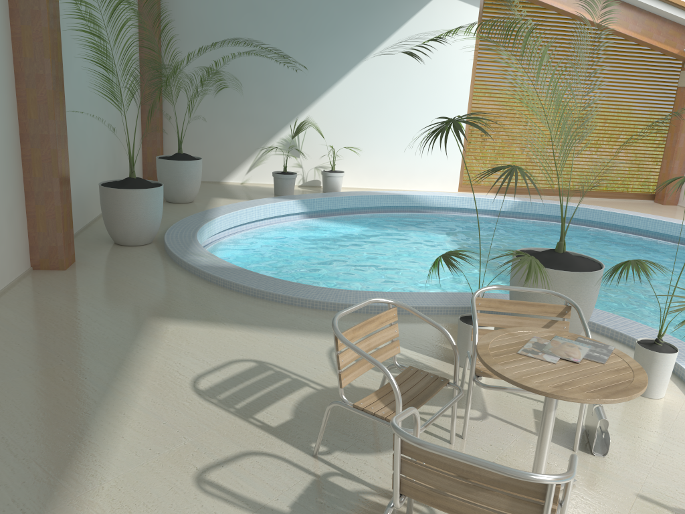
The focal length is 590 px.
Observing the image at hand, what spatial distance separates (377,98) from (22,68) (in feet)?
21.7

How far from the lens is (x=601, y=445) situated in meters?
3.22

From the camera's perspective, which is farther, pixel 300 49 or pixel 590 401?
pixel 300 49

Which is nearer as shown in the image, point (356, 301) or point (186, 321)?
point (186, 321)

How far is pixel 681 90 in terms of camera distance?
36.1ft

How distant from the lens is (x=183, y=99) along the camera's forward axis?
33.5 ft

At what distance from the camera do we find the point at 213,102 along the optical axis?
33.7ft

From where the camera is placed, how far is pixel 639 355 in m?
3.79

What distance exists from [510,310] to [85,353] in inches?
107

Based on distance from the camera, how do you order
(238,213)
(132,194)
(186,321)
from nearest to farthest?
(186,321), (132,194), (238,213)

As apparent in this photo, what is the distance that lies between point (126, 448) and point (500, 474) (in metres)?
1.97

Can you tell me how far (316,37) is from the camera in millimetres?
10167

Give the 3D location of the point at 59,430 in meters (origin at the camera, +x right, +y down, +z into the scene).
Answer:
(-1.46, 0.89, 3.06)

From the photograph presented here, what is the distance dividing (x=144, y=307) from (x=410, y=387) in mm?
2615

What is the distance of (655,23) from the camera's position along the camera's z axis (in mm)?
10437

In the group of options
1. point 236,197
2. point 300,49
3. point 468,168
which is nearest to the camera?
point 236,197

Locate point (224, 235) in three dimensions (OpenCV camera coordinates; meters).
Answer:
(-1.61, -0.30, 8.09)

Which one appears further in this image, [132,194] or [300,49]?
[300,49]

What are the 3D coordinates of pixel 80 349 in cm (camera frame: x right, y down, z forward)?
(-175, 62, 397)

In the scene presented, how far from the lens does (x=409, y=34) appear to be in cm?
1033

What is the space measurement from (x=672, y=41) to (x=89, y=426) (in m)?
11.4

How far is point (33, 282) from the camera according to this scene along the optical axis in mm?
5133

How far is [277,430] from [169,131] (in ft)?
27.0
